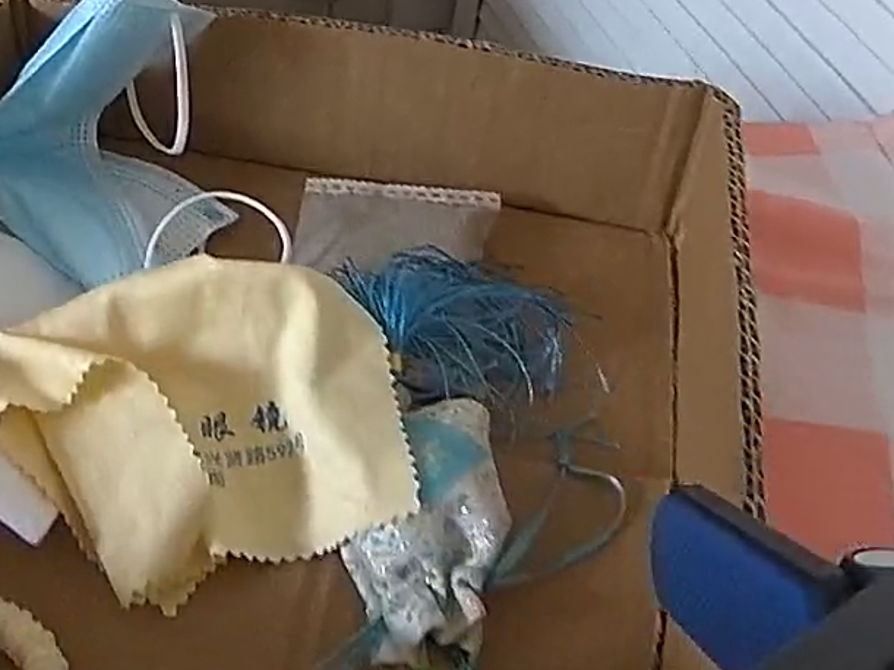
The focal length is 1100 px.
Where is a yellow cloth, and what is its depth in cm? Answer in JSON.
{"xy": [199, 408], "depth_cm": 28.0}
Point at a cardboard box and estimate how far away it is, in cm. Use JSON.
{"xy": [615, 177], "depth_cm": 35.8}
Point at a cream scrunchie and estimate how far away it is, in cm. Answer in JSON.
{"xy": [13, 626], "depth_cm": 23.6}
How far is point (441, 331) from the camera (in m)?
0.297
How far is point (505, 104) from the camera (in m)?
0.351
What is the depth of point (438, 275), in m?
0.306
